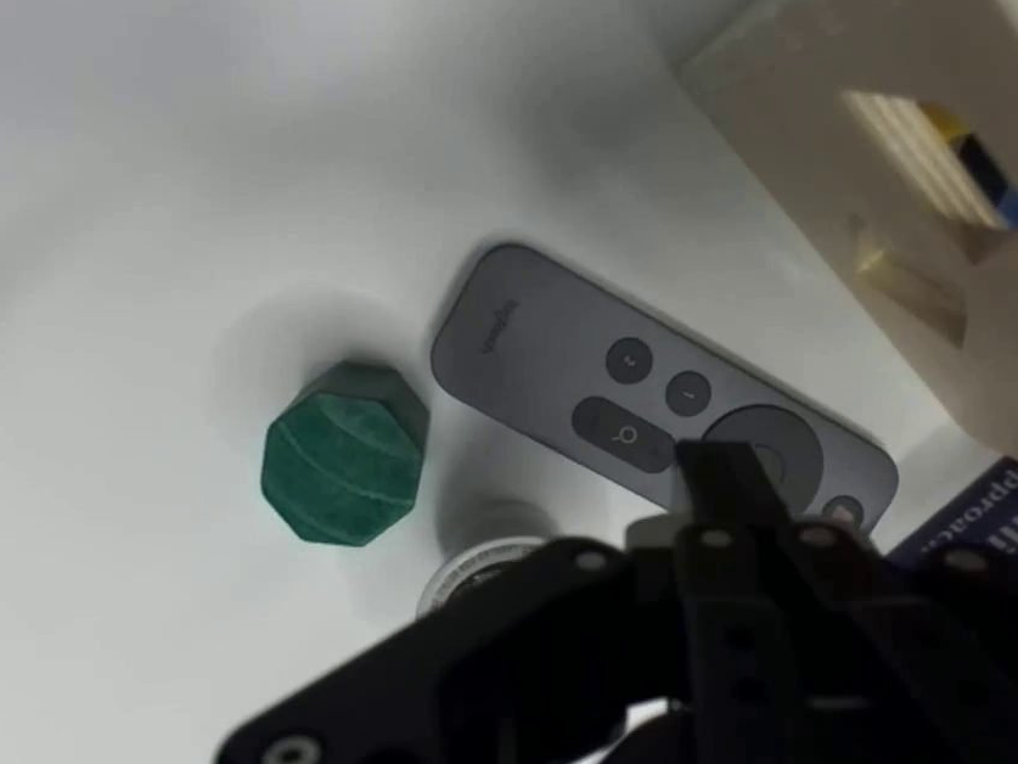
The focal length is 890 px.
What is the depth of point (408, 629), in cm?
10.6
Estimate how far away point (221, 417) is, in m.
0.251
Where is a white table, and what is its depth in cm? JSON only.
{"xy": [68, 640], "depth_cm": 26.2}
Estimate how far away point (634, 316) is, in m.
0.250
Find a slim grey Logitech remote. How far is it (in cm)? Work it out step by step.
Position in the image: (658, 381)
Edge pixels: (621, 485), (701, 340)
Size in pixels = sqrt((701 - 621)^2 + (485 - 340)^2) = 166 px
Real size: about 4.8 cm
Depth = focal length * real size / size in pixels = 890 * 4.8 / 166 = 25.7 cm
